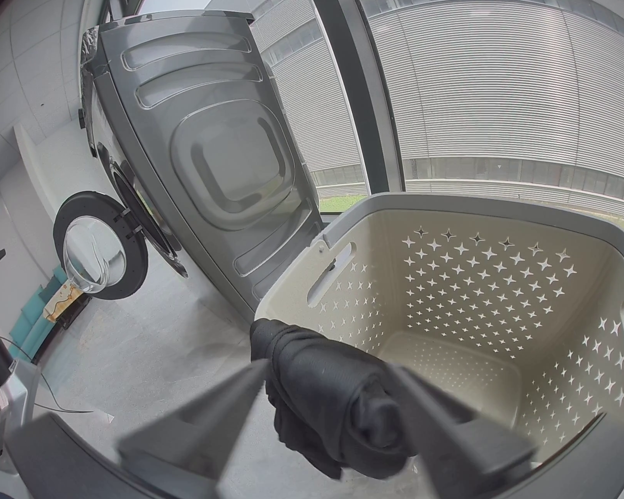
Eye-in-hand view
point (182, 123)/point (319, 269) closer to camera: point (319, 269)
nearer of point (144, 183) and point (282, 264): point (144, 183)
camera-to-point (337, 138) distance: 71 centimetres
